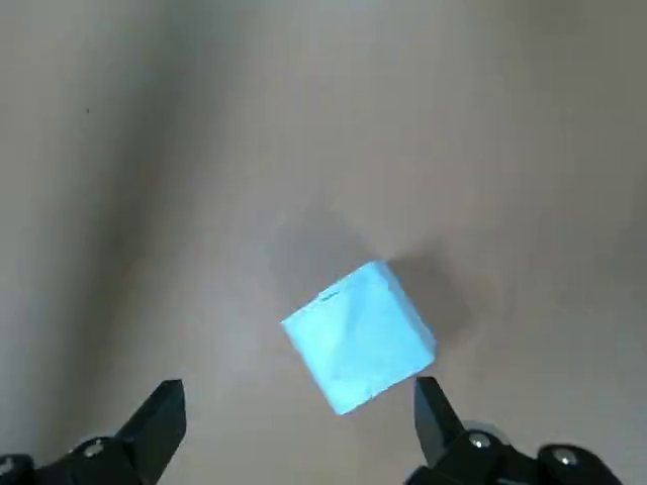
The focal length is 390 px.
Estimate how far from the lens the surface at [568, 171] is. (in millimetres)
235
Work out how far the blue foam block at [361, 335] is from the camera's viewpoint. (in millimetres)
205
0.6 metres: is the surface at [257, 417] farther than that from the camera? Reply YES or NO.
NO
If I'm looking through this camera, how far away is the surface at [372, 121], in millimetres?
267
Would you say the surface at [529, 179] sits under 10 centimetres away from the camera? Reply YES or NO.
NO
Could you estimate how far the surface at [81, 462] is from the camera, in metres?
0.092
